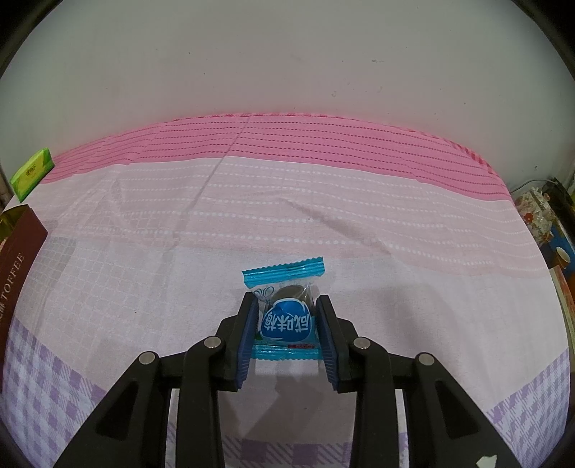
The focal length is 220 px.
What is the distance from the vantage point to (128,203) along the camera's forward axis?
0.181m

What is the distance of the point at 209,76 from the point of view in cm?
27.0

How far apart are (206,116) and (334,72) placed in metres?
0.223

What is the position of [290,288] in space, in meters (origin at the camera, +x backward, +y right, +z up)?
(-0.111, 0.002, -0.023)

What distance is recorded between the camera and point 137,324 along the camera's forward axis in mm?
109

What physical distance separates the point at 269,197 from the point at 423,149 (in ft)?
0.880

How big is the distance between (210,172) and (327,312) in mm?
184

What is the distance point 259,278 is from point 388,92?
14.20 inches

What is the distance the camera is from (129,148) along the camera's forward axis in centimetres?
26.6

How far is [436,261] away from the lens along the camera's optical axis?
5.90 inches

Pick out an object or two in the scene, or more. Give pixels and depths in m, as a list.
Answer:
- blue snack packet (285, 322): 0.097 m

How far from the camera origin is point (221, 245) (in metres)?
0.152

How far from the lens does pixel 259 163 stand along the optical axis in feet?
0.736

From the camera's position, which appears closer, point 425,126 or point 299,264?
point 299,264

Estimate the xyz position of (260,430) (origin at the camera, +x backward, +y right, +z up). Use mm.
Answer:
(-79, -13, -92)

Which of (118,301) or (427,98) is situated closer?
(118,301)

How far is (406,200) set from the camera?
199 millimetres
